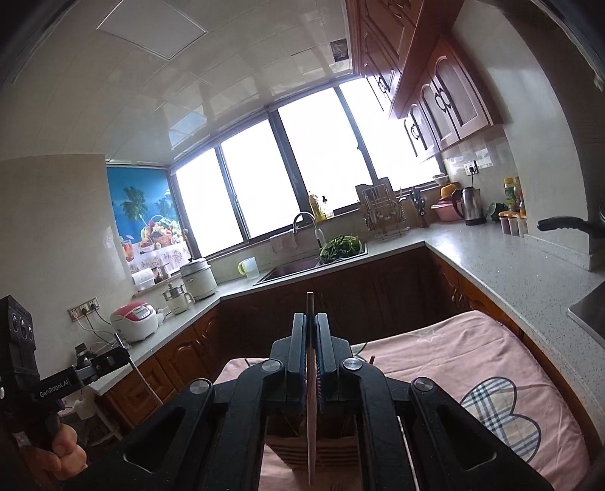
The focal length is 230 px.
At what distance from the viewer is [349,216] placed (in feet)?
5.923

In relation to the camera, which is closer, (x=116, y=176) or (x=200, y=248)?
(x=116, y=176)

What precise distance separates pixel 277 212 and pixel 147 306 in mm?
1425

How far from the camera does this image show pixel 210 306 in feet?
4.860

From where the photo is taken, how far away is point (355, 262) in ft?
4.361

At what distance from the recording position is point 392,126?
1731 millimetres

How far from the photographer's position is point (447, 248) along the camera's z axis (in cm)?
93.2

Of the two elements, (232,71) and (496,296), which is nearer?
(496,296)

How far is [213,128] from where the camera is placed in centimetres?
194.5

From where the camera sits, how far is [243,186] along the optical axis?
218.4 centimetres

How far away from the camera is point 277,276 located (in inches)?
67.12

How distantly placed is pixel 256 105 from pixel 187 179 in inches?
44.48

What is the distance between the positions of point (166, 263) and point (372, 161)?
214.6 cm

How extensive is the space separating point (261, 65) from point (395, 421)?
6.191 ft

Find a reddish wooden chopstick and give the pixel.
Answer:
[311,423]

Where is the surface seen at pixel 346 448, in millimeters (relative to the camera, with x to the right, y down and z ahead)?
(51, 247, 226)

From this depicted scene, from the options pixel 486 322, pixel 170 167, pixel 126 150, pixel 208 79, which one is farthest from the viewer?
pixel 170 167

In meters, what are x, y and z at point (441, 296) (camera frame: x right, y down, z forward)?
(0.733, 0.206, 1.118)
